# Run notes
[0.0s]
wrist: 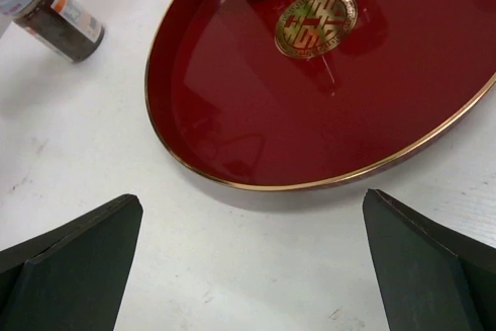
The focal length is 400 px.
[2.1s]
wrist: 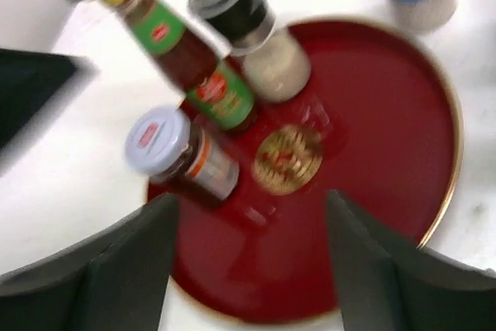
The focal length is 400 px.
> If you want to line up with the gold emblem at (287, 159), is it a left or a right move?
Right.
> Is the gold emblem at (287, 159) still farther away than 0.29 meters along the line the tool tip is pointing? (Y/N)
N.
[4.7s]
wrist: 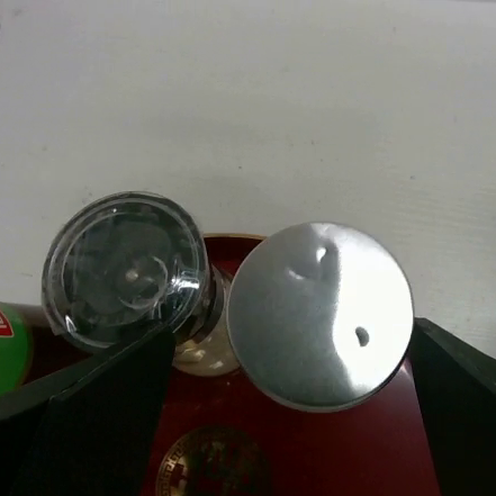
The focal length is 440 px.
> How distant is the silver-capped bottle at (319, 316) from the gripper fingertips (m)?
Approximately 0.020 meters.
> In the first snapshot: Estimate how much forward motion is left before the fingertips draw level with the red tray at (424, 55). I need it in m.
Approximately 0.130 meters.
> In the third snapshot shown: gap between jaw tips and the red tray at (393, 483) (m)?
Approximately 0.156 meters.
